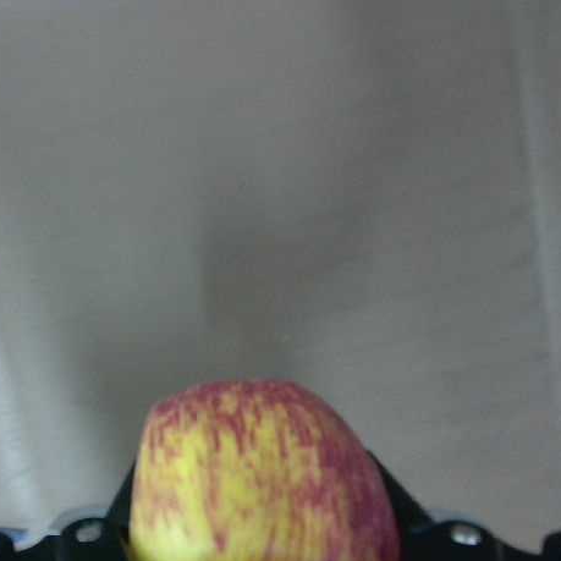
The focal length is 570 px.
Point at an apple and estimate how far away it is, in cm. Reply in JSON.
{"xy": [258, 489], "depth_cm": 11.5}
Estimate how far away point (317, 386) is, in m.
0.234
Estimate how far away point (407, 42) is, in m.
0.214
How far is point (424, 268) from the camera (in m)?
0.226
